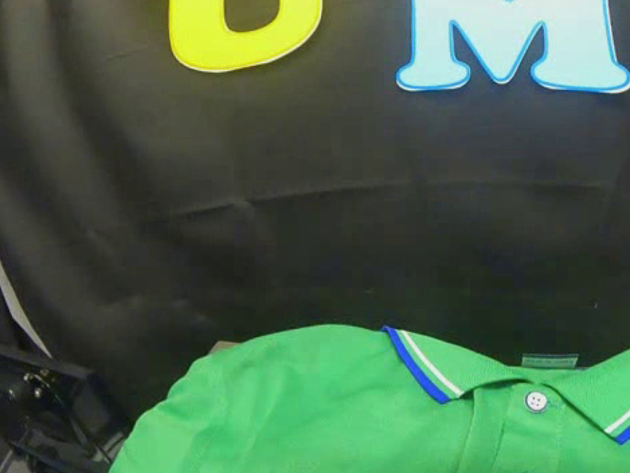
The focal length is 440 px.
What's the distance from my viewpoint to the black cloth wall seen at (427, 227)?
71 centimeters
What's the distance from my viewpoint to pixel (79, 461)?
39 centimeters
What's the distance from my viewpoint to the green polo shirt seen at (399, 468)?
14 centimeters
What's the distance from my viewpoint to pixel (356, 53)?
65 centimeters
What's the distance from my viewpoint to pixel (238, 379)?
21 centimeters
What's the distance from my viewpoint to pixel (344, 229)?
75 centimeters
